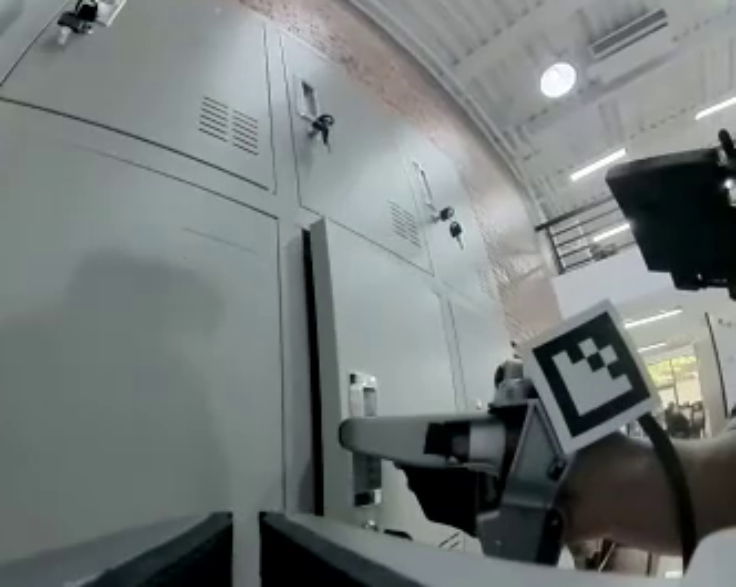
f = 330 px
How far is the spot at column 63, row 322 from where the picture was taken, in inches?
The depth is 5.2 in.

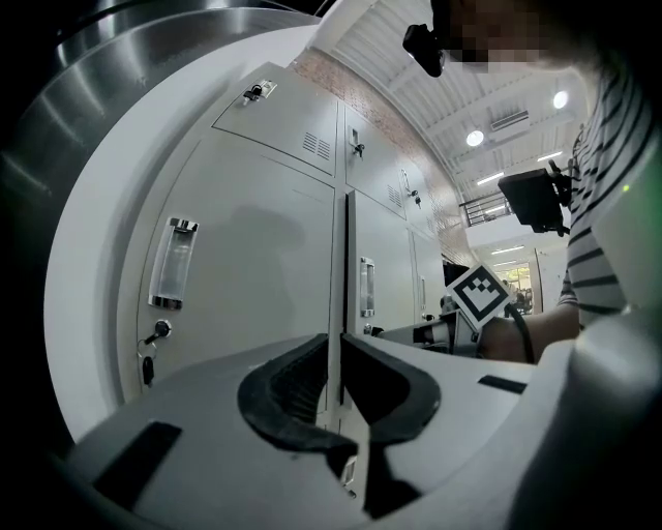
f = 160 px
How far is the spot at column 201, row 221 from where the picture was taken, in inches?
The depth is 6.3 in.

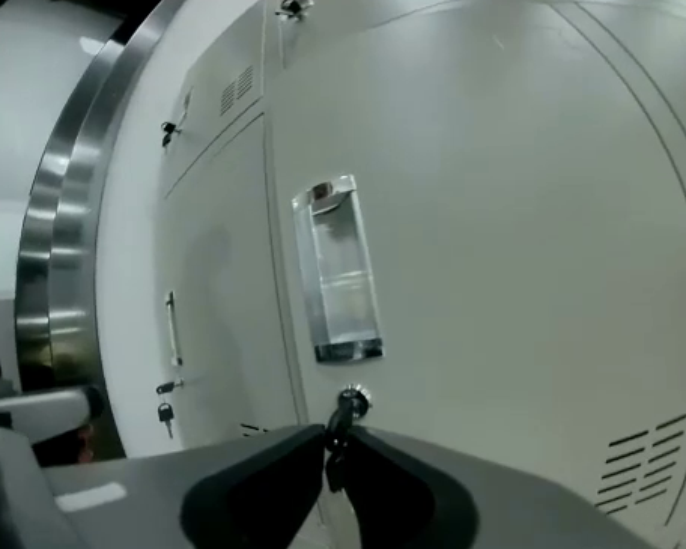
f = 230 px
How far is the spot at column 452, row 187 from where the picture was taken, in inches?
The depth is 4.9 in.

